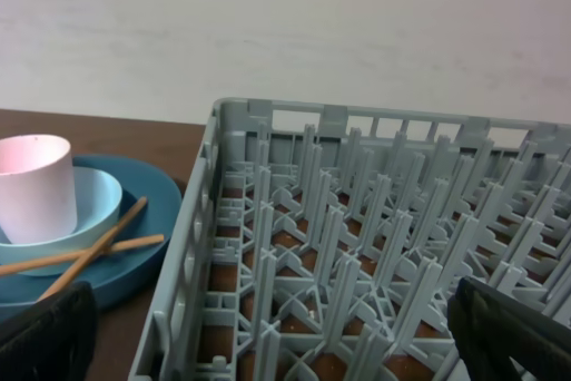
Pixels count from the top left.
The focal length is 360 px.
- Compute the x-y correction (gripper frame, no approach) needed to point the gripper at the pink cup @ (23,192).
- Left 19.2 cm and down 5.5 cm.
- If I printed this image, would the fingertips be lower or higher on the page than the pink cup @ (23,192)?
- Lower.
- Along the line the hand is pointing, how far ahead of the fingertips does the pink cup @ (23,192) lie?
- 17.9 cm.
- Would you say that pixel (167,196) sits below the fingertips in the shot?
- No.
